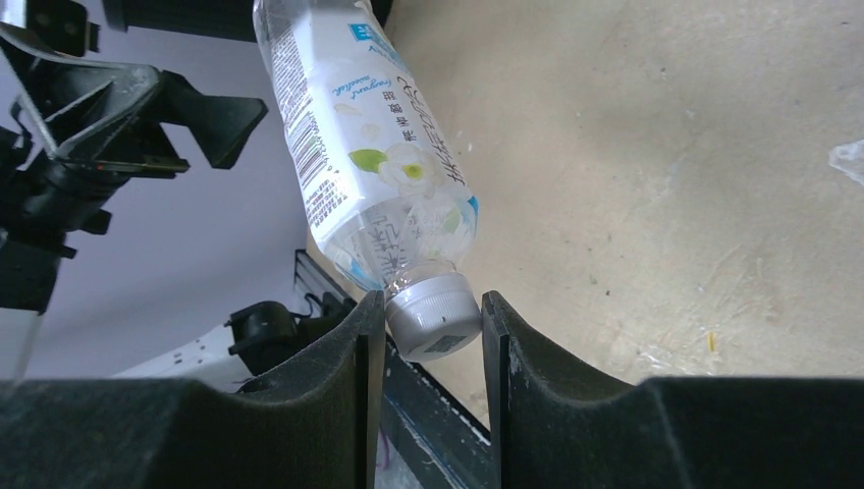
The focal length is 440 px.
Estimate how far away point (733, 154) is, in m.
0.208
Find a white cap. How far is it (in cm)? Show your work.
Position in the image: (433, 311)
Edge pixels: (393, 334), (475, 301)
Span in the image = sqrt((475 - 393)^2 + (334 - 301)^2) = 88 px
Real span ≈ 2.7 cm
Distance = focal length * real span / span in the image = 440 * 2.7 / 88 = 13.5 cm
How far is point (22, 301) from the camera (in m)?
0.377
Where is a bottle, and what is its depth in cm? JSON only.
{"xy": [388, 198], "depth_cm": 13.8}
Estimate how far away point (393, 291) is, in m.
0.137
